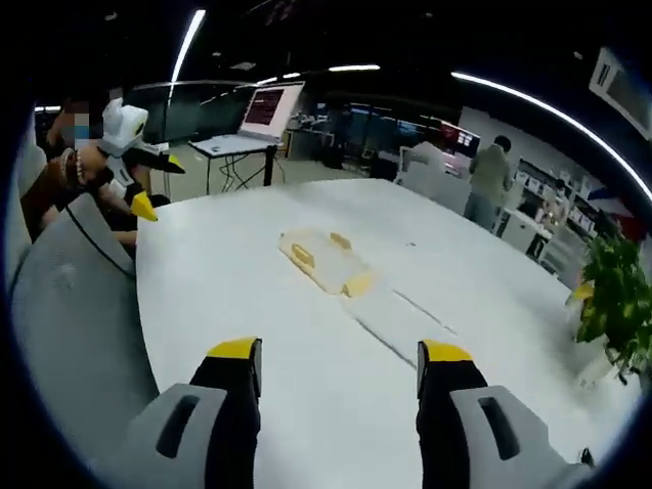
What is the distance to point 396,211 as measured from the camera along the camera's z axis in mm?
743

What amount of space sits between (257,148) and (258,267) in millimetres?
437

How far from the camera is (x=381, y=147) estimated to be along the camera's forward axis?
187.39 inches

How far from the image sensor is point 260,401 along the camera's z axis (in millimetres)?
173

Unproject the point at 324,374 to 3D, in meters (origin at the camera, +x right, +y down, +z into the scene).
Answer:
(-0.002, 0.150, 0.216)

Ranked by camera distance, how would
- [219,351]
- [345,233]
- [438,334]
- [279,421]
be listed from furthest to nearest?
[345,233] → [438,334] → [279,421] → [219,351]

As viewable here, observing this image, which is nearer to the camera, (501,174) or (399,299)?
(399,299)

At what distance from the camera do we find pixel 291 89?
0.626 meters

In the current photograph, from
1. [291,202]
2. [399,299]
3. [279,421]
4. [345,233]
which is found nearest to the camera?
[279,421]

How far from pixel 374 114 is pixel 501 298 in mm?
5363

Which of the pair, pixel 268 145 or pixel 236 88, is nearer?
pixel 268 145

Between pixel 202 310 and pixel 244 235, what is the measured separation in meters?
0.210

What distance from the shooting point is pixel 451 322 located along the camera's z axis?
0.313 metres

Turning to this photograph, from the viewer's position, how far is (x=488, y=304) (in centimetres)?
36.8

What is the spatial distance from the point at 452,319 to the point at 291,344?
278 mm

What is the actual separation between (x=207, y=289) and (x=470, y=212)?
2.581 m

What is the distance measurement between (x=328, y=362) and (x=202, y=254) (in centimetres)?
29.1

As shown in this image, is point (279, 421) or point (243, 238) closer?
point (279, 421)

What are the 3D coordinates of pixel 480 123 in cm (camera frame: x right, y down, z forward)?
(382.9, -307.6, 374.2)

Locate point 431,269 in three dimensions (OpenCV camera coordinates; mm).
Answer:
(239, 57, 448)

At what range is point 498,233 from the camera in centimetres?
212.7

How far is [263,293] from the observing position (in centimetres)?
31.1

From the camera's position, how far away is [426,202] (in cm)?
98.3
